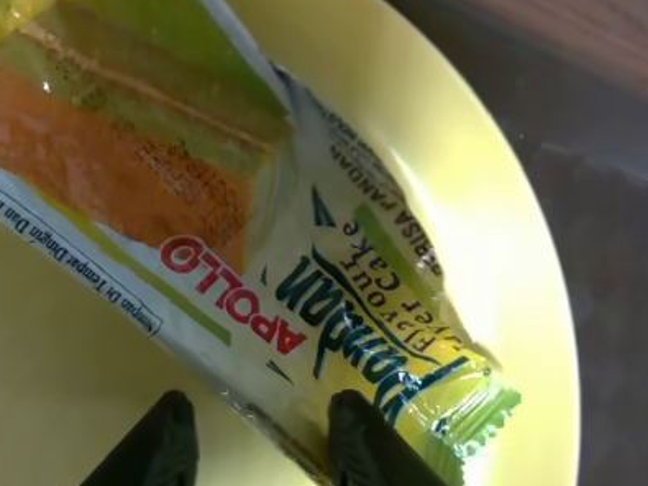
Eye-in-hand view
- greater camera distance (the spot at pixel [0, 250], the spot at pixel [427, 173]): the spot at pixel [427, 173]
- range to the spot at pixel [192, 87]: 0.086 metres
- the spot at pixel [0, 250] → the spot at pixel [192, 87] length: 0.043 metres
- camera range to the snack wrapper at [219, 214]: 0.086 metres
